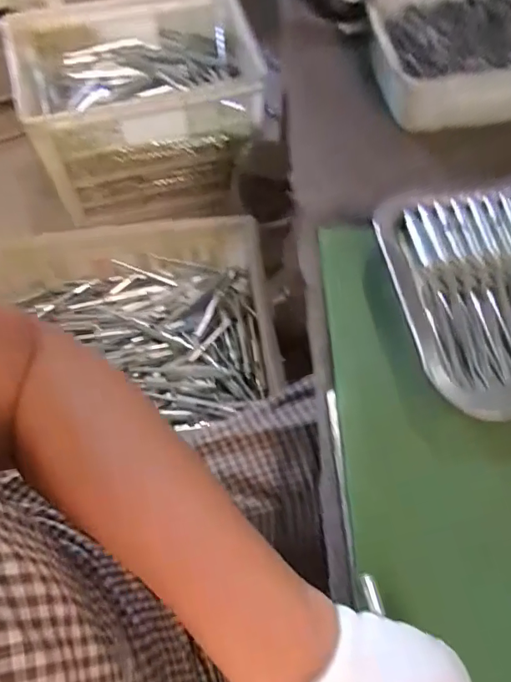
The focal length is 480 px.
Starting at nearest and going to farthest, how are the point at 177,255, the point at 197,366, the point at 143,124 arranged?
1. the point at 197,366
2. the point at 177,255
3. the point at 143,124

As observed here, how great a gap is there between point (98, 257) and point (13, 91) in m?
0.630

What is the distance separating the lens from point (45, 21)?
1168 millimetres

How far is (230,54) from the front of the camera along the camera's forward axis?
1223 mm

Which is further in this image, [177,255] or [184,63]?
[184,63]

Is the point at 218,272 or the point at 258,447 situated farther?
the point at 218,272

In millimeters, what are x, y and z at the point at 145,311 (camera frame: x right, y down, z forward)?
(-172, -28, 810)

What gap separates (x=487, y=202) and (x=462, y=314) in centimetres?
8.8

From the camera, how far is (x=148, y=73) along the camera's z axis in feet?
3.875

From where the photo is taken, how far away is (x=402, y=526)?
0.332 m

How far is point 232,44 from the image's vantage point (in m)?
1.258

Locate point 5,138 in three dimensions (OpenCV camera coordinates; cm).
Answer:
(-61.7, -45.9, 139.5)

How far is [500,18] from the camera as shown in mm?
509

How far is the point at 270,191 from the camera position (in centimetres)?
114.3

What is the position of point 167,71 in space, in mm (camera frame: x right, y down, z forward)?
(-180, -529, 1210)

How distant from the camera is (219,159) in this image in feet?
3.883

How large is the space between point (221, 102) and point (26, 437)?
3.202 feet

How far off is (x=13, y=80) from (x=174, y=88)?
1.168ft

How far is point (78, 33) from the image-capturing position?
1.177 m

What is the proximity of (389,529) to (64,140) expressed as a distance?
97.8cm

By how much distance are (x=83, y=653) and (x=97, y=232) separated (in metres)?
0.701

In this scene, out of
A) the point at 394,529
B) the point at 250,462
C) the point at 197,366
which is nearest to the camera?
the point at 394,529

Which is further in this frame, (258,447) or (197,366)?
(197,366)
